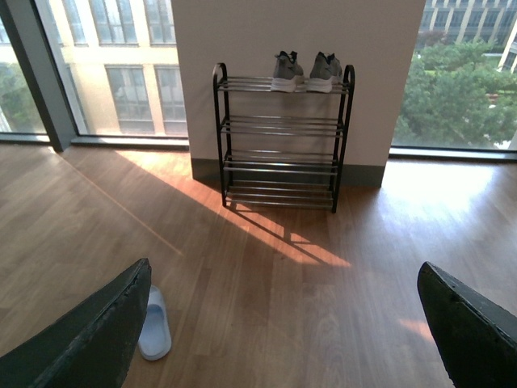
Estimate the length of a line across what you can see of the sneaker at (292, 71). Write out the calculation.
Real size ≈ 10.9 cm
Endpoints: (274, 69), (303, 73)
Size in pixels = √((303 - 274)² + (73 - 69)²) = 29 px
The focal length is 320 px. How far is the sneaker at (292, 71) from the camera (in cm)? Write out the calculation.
Distance = focal length × real size / size in pixels = 320 × 10.9 / 29 = 120.3 cm
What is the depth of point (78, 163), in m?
1.748
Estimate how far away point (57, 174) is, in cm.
165.3
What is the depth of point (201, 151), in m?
1.516
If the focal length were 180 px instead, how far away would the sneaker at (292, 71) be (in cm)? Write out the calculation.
Distance = focal length × real size / size in pixels = 180 × 10.9 / 29 = 67.7 cm
